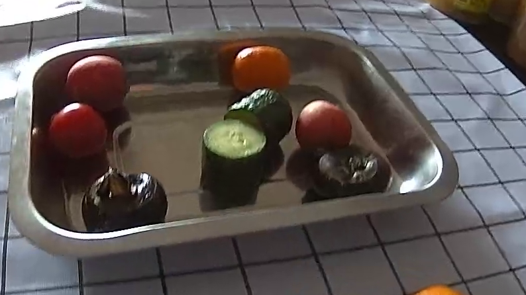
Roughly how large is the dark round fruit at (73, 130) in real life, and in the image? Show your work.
Real span ≈ 3.4 cm
Endpoints: (49, 136), (105, 124)
Apparent span = sqrt((105 - 49)^2 + (136 - 124)^2) = 57 px
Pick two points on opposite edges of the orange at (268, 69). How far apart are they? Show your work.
Real span ≈ 4.0 cm
Endpoints: (232, 69), (290, 69)
Apparent span = 290 - 232 = 58 px
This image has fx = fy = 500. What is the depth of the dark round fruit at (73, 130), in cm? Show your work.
Depth = focal length * real span / apparent span = 500 * 3.4 / 57 = 29.8 cm
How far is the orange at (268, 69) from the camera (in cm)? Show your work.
Depth = focal length * real span / apparent span = 500 * 4.0 / 58 = 34.5 cm
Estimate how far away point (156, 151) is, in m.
0.307
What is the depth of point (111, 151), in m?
0.302
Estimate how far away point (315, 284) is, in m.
0.250
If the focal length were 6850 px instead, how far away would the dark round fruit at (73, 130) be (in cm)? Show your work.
Depth = focal length * real span / apparent span = 6850 * 3.4 / 57 = 408.6 cm
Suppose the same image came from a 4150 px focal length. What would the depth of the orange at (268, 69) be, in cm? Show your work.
Depth = focal length * real span / apparent span = 4150 * 4.0 / 58 = 286.2 cm
